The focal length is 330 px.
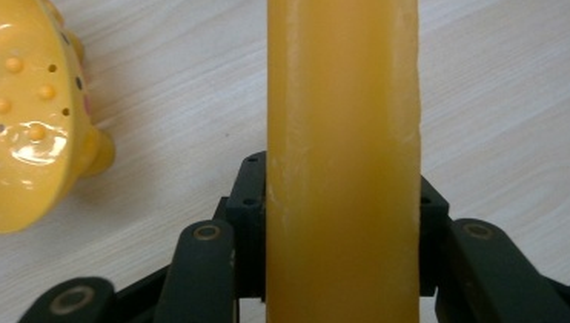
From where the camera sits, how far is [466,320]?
0.06 metres

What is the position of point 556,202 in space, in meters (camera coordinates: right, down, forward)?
(0.187, 0.028, 0.222)

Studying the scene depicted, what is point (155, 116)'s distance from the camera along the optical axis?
200 millimetres

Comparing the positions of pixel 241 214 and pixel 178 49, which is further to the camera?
pixel 178 49

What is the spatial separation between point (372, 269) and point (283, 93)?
0.04 meters

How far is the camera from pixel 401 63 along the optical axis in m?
0.07

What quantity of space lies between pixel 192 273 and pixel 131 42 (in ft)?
0.60

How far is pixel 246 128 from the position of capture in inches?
8.04

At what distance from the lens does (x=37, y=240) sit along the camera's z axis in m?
0.19

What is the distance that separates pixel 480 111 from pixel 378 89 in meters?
0.19

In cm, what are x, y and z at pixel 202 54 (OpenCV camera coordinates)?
(-5.1, -6.5, 20.4)

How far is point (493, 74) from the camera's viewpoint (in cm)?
22.1

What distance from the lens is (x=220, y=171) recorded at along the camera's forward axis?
201 millimetres

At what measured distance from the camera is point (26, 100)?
6.68 inches

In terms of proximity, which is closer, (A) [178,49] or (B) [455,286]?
(B) [455,286]

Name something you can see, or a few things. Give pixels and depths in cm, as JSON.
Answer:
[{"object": "orange block", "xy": [343, 154], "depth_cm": 6.5}]

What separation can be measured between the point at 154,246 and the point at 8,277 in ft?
0.26

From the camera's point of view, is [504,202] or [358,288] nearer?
[358,288]
